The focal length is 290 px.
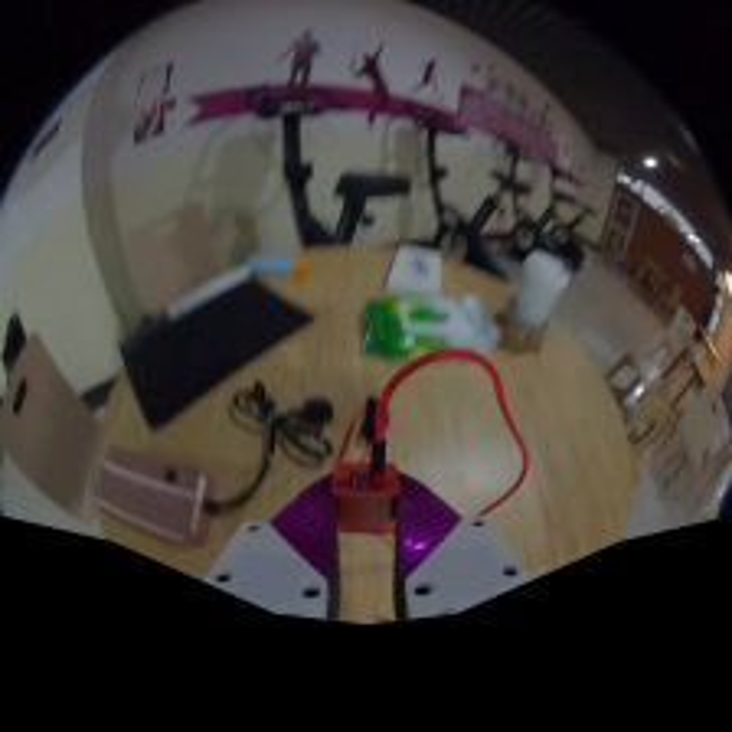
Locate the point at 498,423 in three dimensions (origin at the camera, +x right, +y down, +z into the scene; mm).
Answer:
(178, 79, 352)

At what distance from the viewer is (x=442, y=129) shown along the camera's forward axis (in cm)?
137.7

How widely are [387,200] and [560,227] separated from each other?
103.77 inches

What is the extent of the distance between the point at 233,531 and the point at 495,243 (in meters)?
3.513

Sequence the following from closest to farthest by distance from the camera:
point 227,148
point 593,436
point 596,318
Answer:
point 593,436 → point 227,148 → point 596,318

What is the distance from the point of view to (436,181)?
5.488 feet

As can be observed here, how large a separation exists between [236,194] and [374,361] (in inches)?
65.25

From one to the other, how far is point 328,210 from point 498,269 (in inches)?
49.34

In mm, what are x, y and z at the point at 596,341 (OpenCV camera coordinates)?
(2101, -214, 1962)

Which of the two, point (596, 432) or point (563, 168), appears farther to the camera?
point (563, 168)

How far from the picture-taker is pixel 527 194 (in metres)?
1.318

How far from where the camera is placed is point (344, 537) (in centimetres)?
24.3

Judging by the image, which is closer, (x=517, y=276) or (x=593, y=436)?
(x=593, y=436)

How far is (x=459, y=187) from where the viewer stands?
2.235 meters

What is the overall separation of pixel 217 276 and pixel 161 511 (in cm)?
123.2

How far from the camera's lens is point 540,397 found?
38.9 centimetres

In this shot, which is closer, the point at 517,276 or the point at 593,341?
the point at 593,341

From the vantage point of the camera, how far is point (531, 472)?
300mm

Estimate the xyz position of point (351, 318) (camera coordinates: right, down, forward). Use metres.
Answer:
(-0.025, -0.078, 0.476)

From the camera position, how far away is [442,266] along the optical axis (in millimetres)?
644

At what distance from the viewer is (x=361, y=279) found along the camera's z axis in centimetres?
56.9

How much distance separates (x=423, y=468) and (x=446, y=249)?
6.233 ft

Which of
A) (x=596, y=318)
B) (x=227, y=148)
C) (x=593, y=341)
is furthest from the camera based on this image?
(x=596, y=318)
